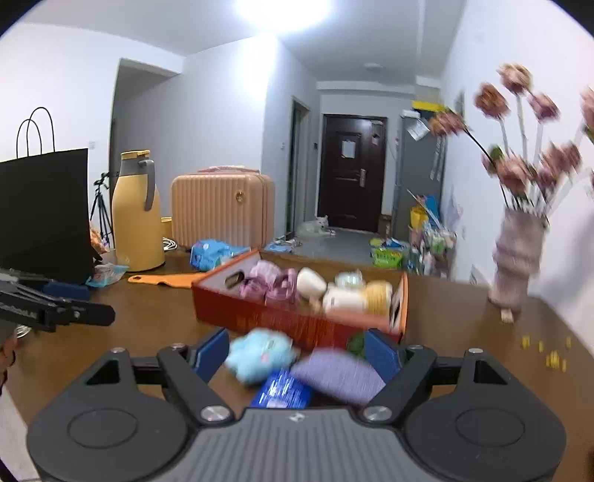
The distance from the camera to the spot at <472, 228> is 59.9 inches.
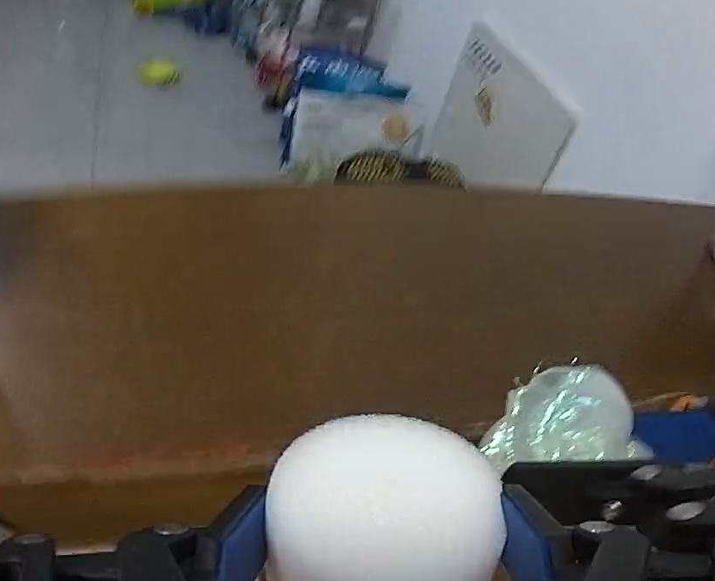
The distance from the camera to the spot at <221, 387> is 12.5 inches.
